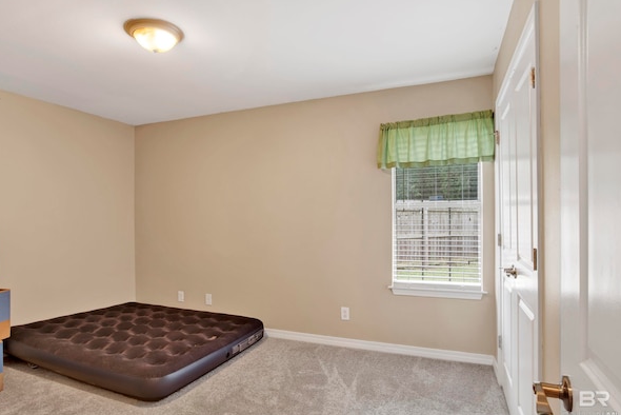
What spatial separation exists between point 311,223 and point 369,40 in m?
1.82

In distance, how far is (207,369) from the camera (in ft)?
9.22

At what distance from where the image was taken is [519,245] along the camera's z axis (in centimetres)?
185

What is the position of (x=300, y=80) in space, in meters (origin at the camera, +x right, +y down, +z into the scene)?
(-0.09, -1.13, 3.14)

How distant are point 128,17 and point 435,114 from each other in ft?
8.12

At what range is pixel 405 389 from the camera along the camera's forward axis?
2.59m

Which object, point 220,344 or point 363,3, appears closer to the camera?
point 363,3

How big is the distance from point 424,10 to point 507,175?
1.14 metres

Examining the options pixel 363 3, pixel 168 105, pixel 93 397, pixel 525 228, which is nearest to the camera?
pixel 525 228

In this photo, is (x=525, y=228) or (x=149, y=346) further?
(x=149, y=346)

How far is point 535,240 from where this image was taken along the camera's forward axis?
1.49m

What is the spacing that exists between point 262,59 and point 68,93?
2.08 m

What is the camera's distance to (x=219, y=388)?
2.64 m

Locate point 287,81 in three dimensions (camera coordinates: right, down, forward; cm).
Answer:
(-20, -112, 316)

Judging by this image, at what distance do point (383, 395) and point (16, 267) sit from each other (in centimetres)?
355

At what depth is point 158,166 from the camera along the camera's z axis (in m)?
4.46

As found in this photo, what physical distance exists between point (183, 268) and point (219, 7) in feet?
10.1

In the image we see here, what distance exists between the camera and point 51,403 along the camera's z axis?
7.89 ft

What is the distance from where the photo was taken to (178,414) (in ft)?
7.52

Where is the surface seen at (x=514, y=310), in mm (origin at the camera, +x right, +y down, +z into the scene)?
(1199, 605, 2053)

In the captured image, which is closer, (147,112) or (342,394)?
(342,394)

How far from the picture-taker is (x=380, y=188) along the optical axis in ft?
11.0

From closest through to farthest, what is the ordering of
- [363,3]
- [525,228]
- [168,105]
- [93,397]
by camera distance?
[525,228] → [363,3] → [93,397] → [168,105]
